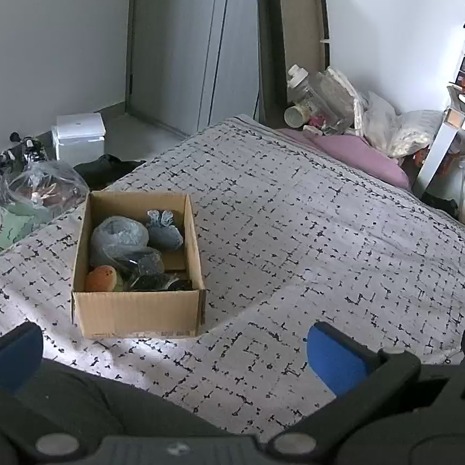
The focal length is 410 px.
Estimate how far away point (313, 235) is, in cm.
70.0
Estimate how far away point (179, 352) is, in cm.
50.9
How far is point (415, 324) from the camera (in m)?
0.540
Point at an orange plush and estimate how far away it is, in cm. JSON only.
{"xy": [102, 279], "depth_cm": 52.5}
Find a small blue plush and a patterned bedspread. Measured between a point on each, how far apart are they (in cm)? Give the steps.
Small blue plush: at (163, 229), depth ≈ 61.6 cm
Patterned bedspread: at (318, 248), depth ≈ 67.3 cm
Offset across the image ≈ 26.7 cm
Depth offset = 67.3 − 61.6 = 5.7 cm
Straight-line distance = √(offset across the image² + depth offset²) = √(26.7² + 5.7²) = 27.3 cm
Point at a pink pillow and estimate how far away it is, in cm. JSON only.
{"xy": [361, 152], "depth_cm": 93.4}
